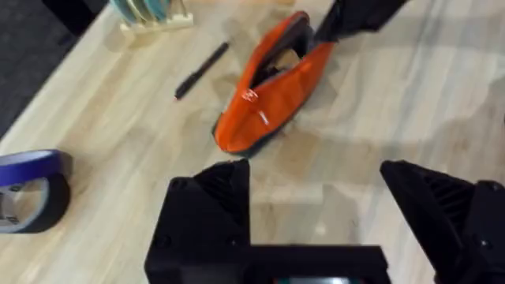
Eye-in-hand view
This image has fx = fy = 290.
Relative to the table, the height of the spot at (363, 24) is 23.1 cm.
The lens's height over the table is 41.8 cm.
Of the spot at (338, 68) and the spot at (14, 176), the spot at (14, 176) is higher.
